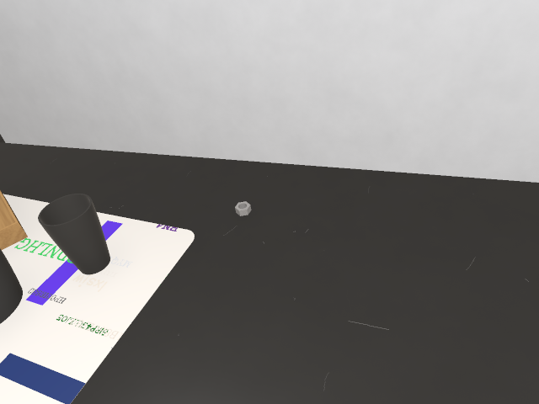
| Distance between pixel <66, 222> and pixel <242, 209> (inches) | 7.3 |
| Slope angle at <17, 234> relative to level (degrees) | 90 |
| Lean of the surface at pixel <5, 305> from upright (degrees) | 7 |
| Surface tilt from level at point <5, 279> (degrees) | 85 |
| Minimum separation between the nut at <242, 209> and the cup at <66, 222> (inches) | 5.7 |
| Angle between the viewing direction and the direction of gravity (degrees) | 53 |
